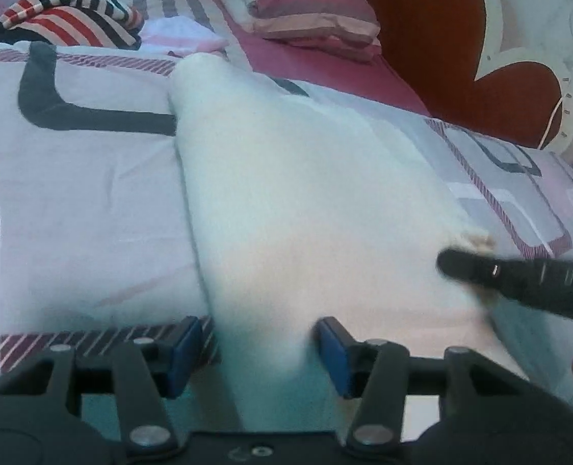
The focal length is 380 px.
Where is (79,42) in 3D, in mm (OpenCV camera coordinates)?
(-355, -336, 528)

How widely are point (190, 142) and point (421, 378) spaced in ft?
0.561

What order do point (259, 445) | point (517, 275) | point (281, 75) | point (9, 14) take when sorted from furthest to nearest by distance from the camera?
1. point (281, 75)
2. point (9, 14)
3. point (517, 275)
4. point (259, 445)

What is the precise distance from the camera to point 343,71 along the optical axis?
1.190 m

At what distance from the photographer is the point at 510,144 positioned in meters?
0.634

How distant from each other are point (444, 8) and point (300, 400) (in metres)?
1.484

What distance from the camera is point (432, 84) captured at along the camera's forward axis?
4.166ft

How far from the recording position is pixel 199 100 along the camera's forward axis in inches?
8.62

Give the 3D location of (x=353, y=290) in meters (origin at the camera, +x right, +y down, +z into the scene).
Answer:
(0.033, 0.028, 0.180)

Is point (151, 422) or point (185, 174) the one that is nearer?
point (151, 422)

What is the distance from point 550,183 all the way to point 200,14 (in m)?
1.110

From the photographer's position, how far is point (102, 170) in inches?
7.14

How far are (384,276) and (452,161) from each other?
0.944 ft

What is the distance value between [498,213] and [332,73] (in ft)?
2.947

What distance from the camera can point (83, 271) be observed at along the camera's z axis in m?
0.144

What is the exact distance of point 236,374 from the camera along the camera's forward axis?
14.4cm

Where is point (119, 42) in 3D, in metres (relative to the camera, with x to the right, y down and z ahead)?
(-0.301, -0.350, 0.581)

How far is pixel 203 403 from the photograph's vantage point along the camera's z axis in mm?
135

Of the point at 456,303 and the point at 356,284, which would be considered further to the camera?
the point at 456,303

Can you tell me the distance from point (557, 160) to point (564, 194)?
238 mm

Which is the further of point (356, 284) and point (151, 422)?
point (356, 284)

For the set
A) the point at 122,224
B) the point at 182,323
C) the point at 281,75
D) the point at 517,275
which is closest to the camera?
the point at 182,323

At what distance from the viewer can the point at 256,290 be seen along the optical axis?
15.9cm
